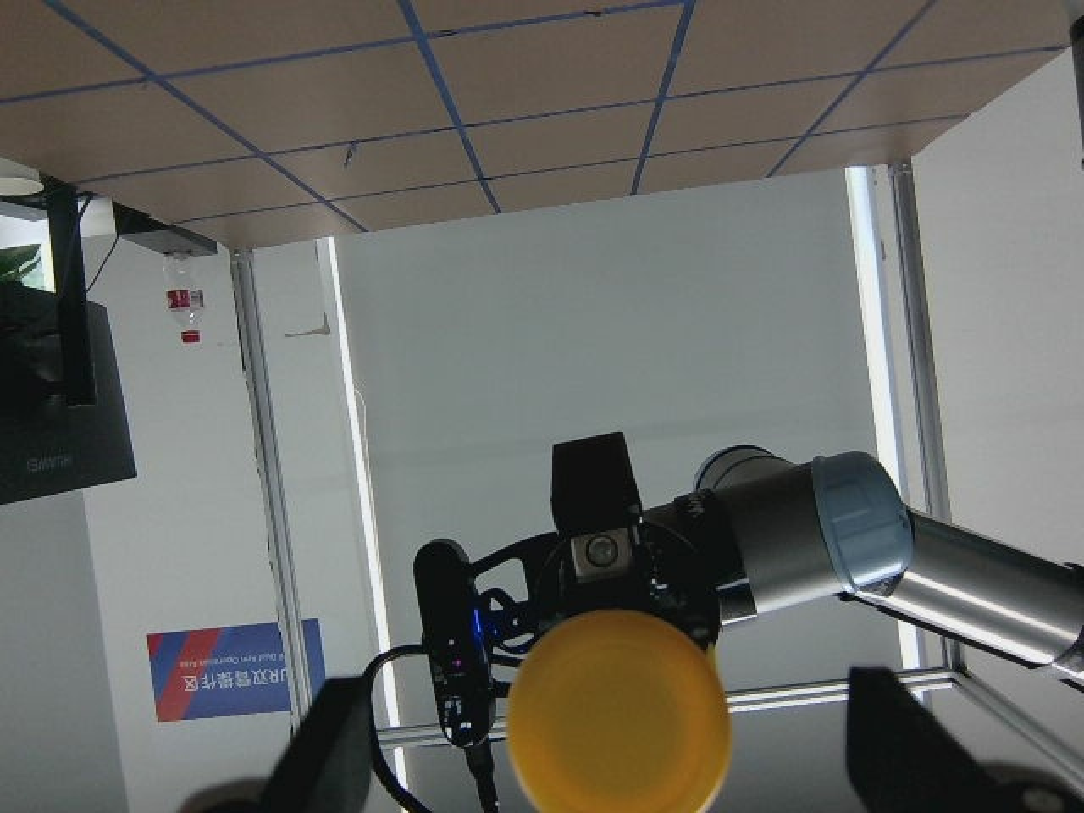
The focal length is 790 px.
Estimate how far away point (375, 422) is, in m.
2.55
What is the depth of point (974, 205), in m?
2.15
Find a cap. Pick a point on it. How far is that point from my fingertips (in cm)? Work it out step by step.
Where the fingertips would meet: at (603, 690), depth: about 16.0 cm
Cap: at (619, 718), depth: about 17.3 cm
Forward = object depth - fingertip depth = 17.3 - 16.0 = 1.3 cm
Right of the fingertips: about 0.4 cm
Down from the fingertips: about 1.1 cm
Distance = sqrt(forward^2 + right^2 + down^2) = sqrt(1.3^2 + 0.4^2 + 1.1^2) = 1.7 cm
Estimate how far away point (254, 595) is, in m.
2.52
